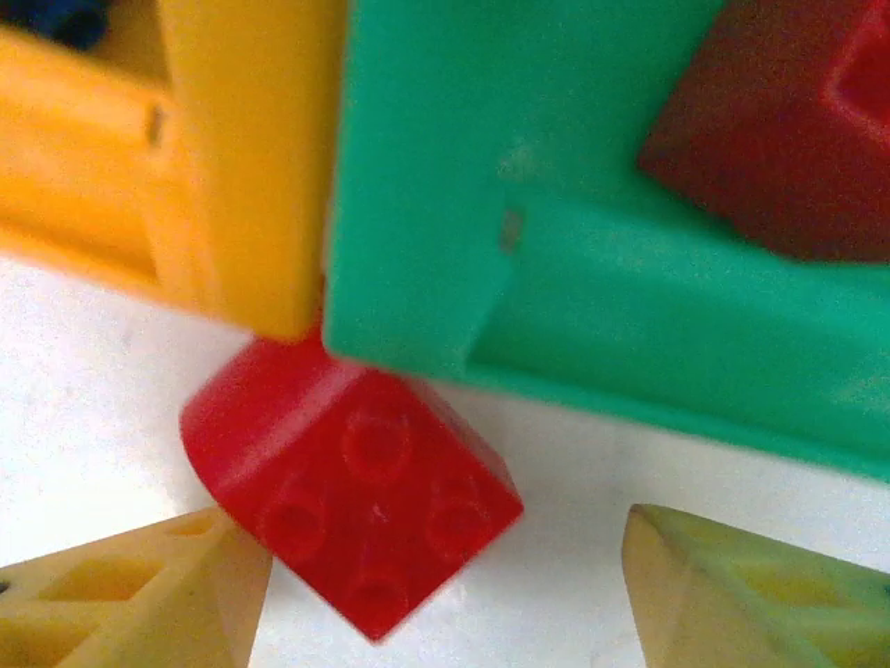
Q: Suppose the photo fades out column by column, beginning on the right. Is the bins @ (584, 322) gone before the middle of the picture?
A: yes
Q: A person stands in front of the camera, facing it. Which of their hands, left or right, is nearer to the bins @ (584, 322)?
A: left
